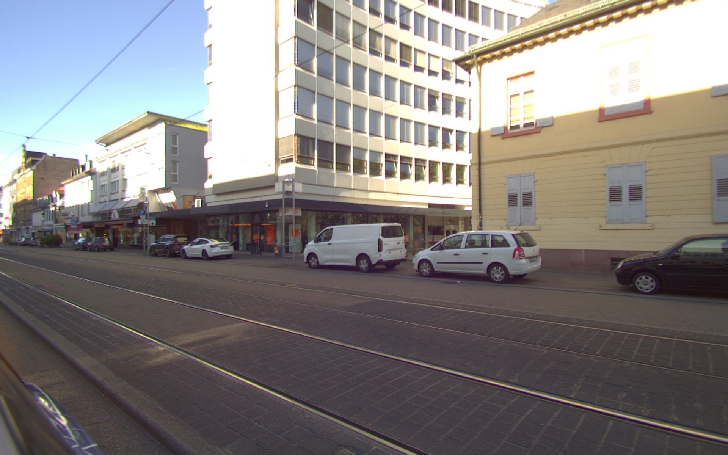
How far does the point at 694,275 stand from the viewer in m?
8.72

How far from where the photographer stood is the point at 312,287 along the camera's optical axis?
1062 centimetres

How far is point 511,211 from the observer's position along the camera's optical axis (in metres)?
15.5

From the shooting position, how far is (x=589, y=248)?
13.7 m

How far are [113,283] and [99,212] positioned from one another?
166 feet

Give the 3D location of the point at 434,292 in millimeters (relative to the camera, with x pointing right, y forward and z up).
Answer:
(2093, 10433, -1770)

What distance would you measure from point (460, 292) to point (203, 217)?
89.8 feet

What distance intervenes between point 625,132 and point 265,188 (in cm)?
2118

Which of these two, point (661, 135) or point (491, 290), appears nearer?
point (491, 290)

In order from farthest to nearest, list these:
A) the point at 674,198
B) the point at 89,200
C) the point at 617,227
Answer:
the point at 89,200, the point at 617,227, the point at 674,198

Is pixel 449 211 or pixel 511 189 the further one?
pixel 449 211

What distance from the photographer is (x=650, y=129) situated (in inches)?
496

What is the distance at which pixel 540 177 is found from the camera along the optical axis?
48.7ft

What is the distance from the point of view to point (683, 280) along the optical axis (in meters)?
8.97

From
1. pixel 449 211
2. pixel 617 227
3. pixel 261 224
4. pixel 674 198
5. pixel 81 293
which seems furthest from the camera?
pixel 449 211

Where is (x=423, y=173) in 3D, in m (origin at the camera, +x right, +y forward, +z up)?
(6.00, 34.82, 4.68)

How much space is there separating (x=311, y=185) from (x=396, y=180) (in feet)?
30.0

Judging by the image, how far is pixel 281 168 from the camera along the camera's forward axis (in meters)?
26.2

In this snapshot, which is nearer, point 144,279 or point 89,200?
point 144,279

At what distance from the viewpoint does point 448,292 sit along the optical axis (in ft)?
34.3

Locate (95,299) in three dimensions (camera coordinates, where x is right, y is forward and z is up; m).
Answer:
(-5.86, 8.44, -1.59)

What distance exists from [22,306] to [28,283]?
5.37 meters

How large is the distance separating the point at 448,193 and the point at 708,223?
79.9 ft
